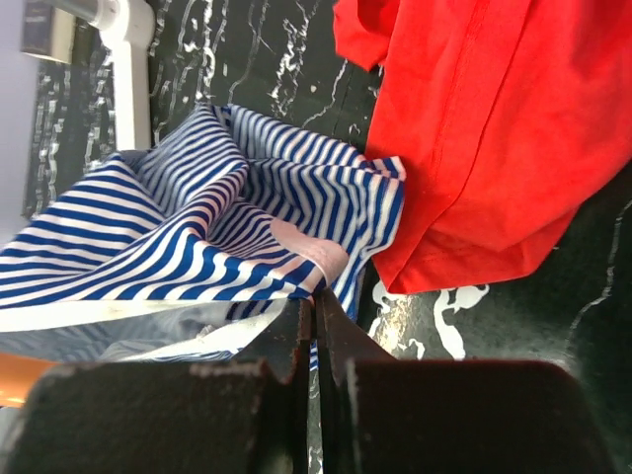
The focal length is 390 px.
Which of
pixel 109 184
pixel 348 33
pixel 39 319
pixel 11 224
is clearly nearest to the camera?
pixel 39 319

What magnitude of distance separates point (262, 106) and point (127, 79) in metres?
0.181

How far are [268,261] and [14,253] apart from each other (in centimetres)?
12.2

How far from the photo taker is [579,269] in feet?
0.584

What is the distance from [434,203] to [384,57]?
0.313 feet

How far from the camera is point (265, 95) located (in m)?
0.299

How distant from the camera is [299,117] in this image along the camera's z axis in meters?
0.278

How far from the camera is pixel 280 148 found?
9.44 inches

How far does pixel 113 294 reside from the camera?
5.74 inches

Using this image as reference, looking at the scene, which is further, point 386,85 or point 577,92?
point 386,85

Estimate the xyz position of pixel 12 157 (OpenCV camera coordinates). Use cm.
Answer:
(-49.7, -13.5, 61.8)

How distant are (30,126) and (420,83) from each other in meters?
0.680

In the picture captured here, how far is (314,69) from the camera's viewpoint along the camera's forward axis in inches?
10.62

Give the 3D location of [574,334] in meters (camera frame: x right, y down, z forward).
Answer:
(0.119, 0.044, 0.180)

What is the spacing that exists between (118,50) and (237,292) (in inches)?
14.89

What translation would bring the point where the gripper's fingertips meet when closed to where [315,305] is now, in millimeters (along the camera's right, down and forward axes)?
(0, 1, -27)

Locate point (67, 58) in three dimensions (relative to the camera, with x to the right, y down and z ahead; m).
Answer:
(-0.341, -0.247, 0.517)

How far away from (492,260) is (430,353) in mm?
65

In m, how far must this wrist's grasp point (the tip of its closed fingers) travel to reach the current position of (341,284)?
0.051

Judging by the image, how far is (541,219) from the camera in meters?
0.176

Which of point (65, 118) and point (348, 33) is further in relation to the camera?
point (65, 118)

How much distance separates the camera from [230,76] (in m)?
0.323

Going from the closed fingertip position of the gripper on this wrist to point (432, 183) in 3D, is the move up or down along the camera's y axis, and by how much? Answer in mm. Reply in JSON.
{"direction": "up", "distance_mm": 50}

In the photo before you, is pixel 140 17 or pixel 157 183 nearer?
pixel 157 183

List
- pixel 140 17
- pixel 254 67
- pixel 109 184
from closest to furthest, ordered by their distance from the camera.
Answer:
pixel 109 184
pixel 254 67
pixel 140 17

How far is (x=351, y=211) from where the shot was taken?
200 millimetres

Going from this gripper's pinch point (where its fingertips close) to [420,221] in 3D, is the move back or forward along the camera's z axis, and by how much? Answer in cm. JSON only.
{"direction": "forward", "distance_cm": 6.3}
